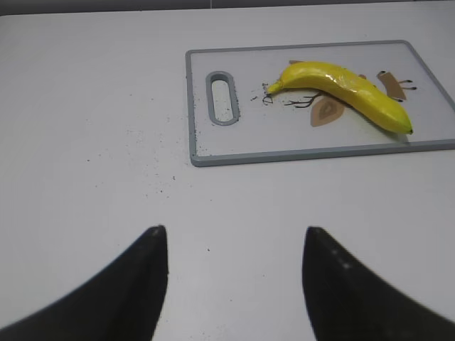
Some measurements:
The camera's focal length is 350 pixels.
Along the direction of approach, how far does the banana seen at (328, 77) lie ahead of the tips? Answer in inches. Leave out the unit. 15
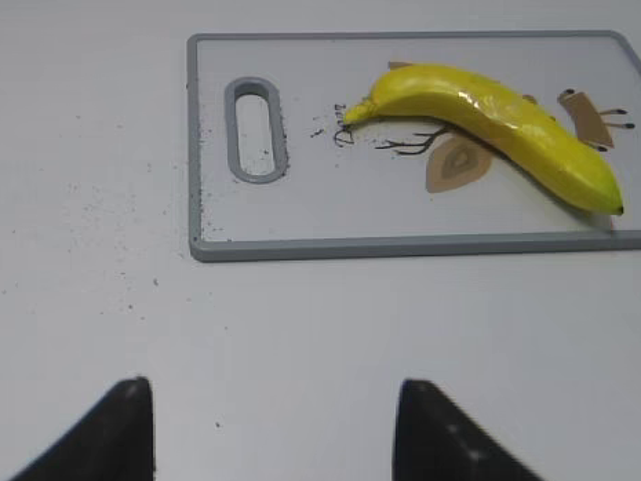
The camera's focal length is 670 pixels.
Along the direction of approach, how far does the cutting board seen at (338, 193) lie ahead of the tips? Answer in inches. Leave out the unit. 13
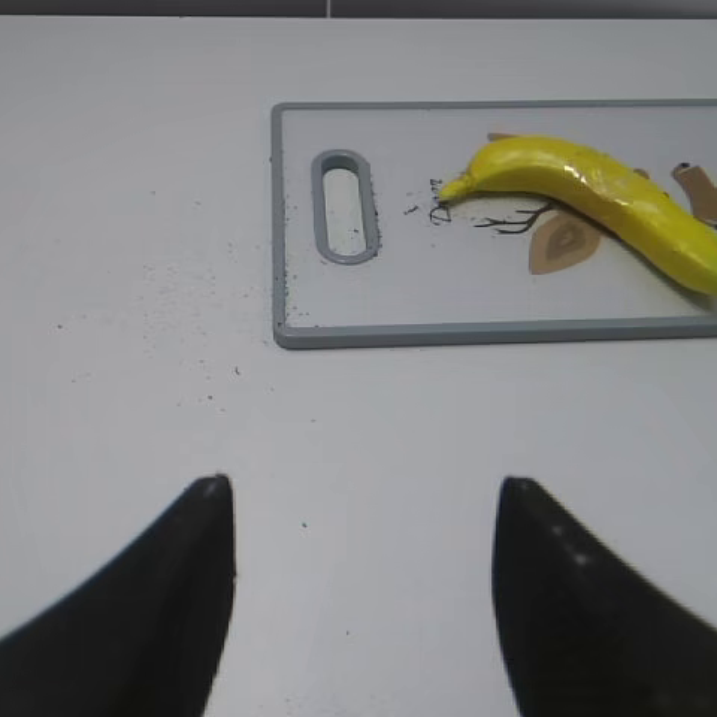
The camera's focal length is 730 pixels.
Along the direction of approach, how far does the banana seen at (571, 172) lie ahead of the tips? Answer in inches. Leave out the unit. 15
